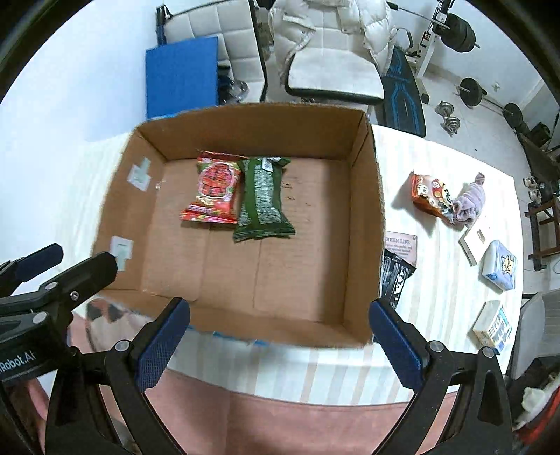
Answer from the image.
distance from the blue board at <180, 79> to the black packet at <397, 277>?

Straight line: 89.3 centimetres.

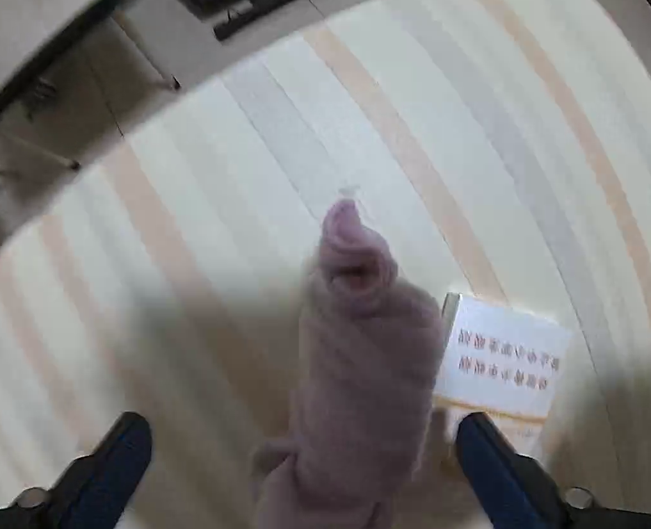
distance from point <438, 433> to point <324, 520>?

Straight line: 5.2 centimetres.

